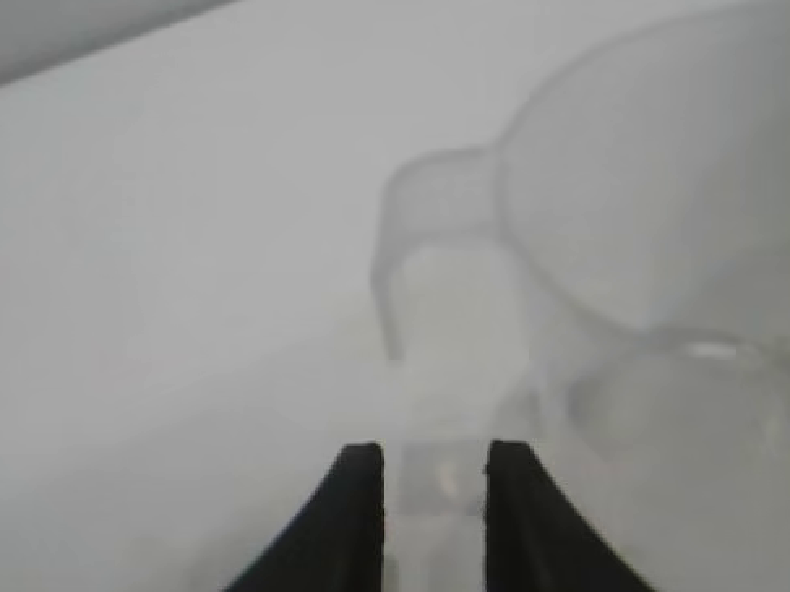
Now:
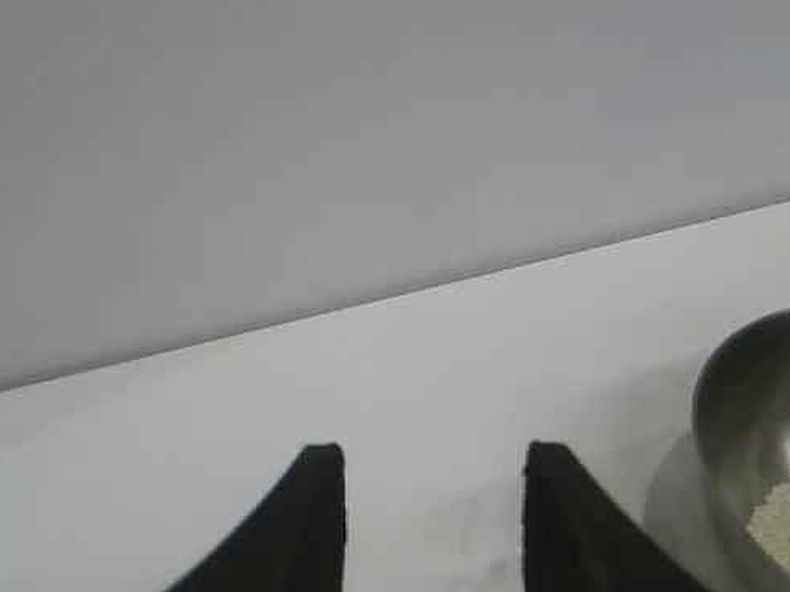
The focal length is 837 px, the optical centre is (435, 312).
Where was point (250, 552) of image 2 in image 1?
on the gripper
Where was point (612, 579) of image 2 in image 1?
on the gripper
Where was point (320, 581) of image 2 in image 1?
on the gripper
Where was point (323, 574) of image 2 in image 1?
on the gripper
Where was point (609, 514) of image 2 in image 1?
on the gripper
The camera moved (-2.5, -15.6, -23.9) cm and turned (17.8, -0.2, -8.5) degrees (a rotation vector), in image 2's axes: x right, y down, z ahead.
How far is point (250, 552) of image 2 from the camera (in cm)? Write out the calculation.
In image 1: it moves with the camera, so can't triangulate
Depth ≈ 8.9 cm
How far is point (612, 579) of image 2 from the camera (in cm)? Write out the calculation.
In image 1: it moves with the camera, so can't triangulate
Depth ≈ 8.4 cm
